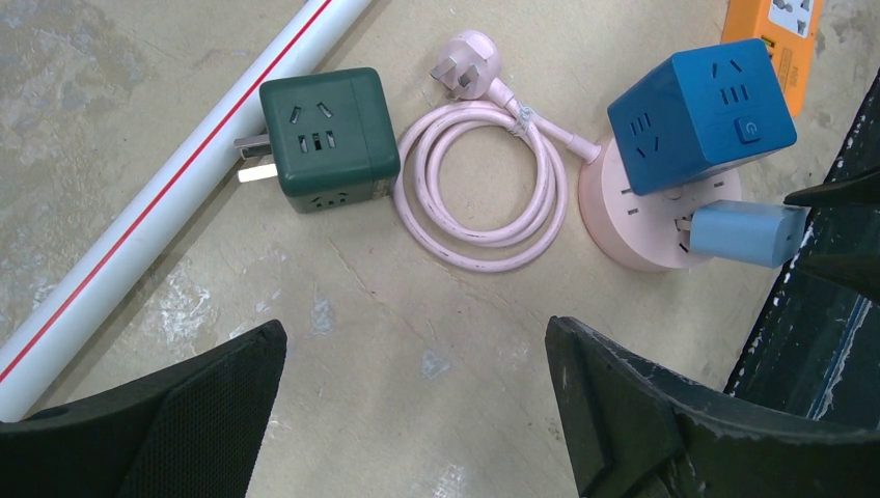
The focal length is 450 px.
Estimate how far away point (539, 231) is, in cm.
28.6
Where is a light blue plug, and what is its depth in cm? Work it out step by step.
Position in the image: (749, 232)
Opposite edges: (743, 261), (751, 203)
Apparent size = sqrt((751 - 743)^2 + (261 - 203)^2) = 59 px
True size: about 3.2 cm
Distance = focal length * true size / apparent size = 450 * 3.2 / 59 = 24.4 cm
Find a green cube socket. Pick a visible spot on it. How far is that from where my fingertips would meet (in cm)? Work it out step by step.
Where the fingertips would meet: pixel (422, 326), depth: about 14.8 cm
Green cube socket: pixel (325, 109), depth: about 20.7 cm
Forward = object depth - fingertip depth = 20.7 - 14.8 = 5.9 cm
Right of the fingertips: about -4.9 cm
Down from the fingertips: about -9.1 cm
Total distance = sqrt(forward^2 + right^2 + down^2) = sqrt(5.9^2 + (-4.9)^2 + (-9.1)^2) = 11.9 cm
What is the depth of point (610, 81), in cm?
30.8
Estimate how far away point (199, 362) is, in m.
0.10
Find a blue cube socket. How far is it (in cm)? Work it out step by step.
Position in the image: (700, 118)
Opposite edges: (675, 53), (718, 171)
Apparent size = sqrt((718 - 675)^2 + (171 - 53)^2) = 126 px
True size: about 6.1 cm
Distance = focal length * true size / apparent size = 450 * 6.1 / 126 = 21.8 cm
